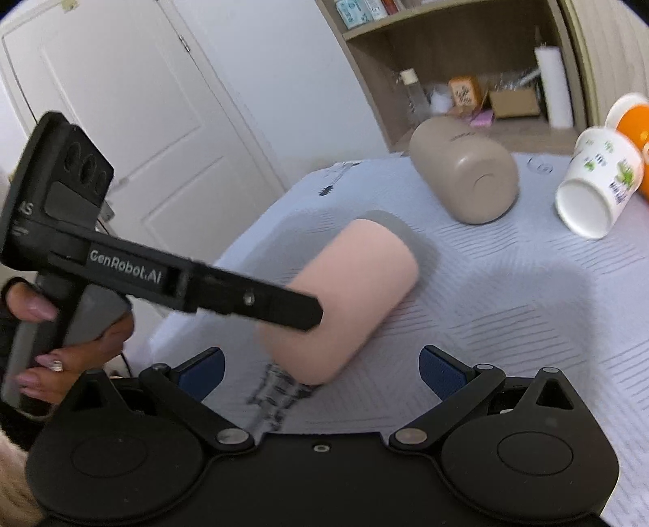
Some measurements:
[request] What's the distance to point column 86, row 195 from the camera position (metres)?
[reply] Approx. 0.145 m
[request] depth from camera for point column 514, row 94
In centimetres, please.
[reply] Approx. 48.3 cm
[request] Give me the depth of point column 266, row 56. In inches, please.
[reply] Approx. 39.2 in
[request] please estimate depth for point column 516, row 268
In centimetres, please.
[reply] Approx. 18.0 cm
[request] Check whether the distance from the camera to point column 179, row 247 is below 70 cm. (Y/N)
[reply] N
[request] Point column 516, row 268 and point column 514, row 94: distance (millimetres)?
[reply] Approx. 597 mm
